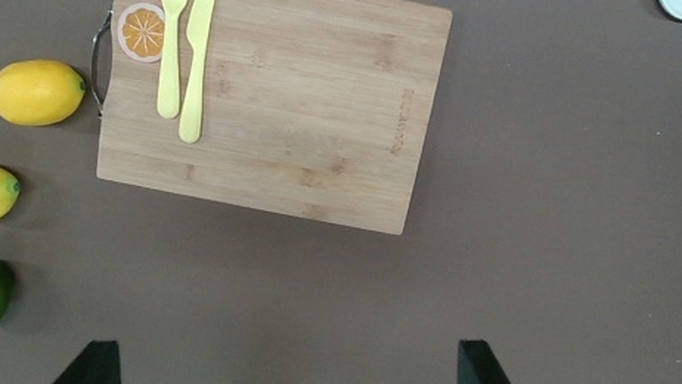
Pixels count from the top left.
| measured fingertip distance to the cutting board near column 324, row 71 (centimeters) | 43 |
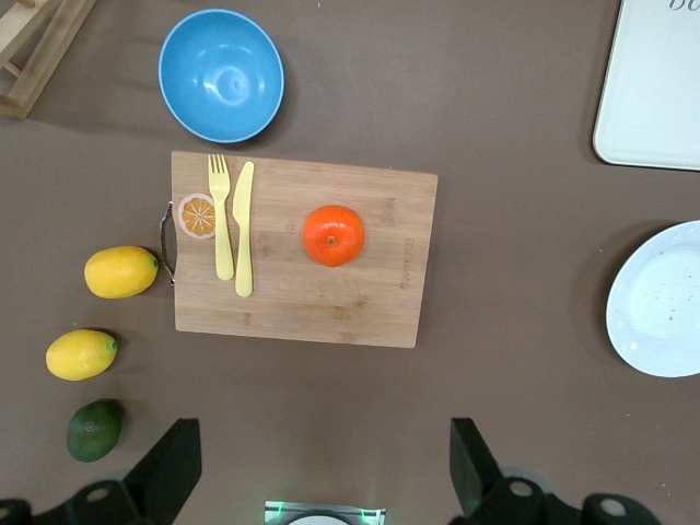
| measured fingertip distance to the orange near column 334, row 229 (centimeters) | 34 |
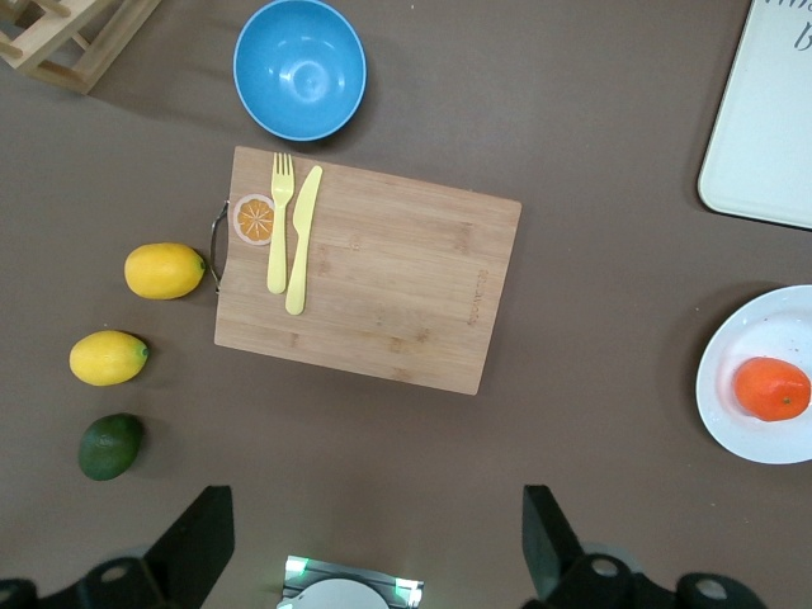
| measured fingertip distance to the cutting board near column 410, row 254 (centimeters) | 43 |
